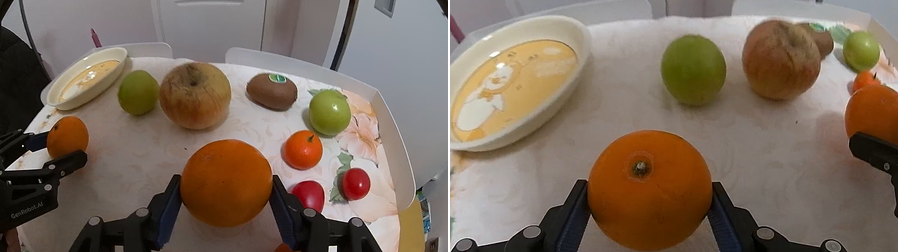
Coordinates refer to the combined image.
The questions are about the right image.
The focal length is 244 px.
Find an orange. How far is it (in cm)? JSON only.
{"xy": [649, 190], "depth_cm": 8.6}
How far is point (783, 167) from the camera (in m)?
0.15
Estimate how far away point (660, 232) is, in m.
0.09
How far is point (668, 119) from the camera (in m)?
0.19
